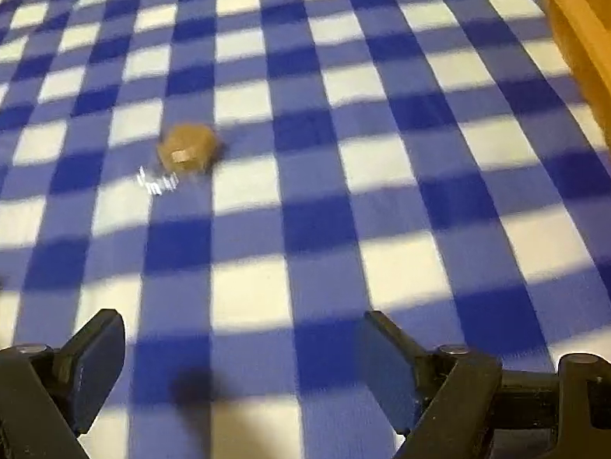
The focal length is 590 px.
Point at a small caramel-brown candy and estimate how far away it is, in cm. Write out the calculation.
Position in the image: (191, 147)
Opposite edges: (157, 148), (218, 148)
Size in pixels = 218 - 157 = 61 px
Real size ≈ 2.7 cm
Depth = focal length · real size / size in pixels = 590 · 2.7 / 61 = 26.1 cm
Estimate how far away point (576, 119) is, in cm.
22.8
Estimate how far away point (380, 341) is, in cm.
11.7
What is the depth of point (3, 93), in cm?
34.4
